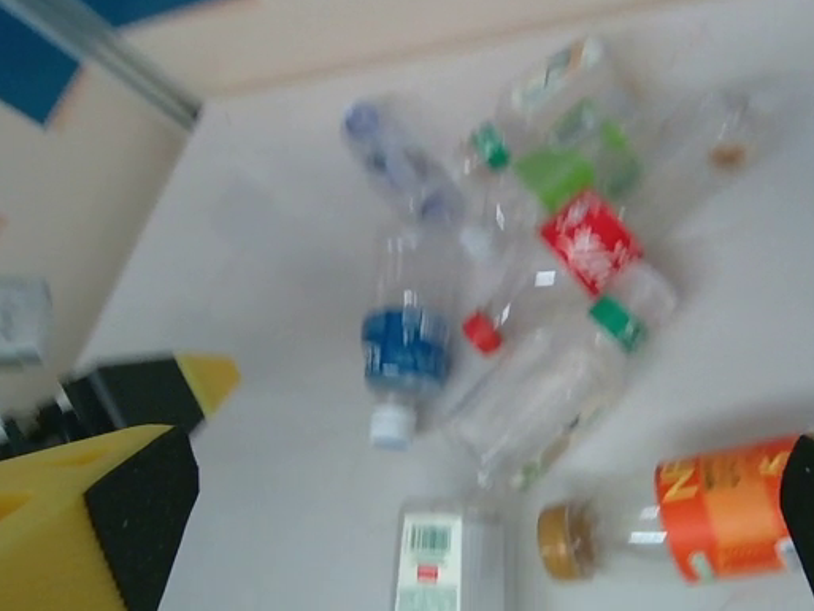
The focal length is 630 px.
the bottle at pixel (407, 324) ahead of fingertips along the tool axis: 288mm
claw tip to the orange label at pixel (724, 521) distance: 245mm
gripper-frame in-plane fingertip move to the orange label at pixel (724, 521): right 111mm / down 175mm
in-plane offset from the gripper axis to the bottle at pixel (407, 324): left 54mm / down 175mm
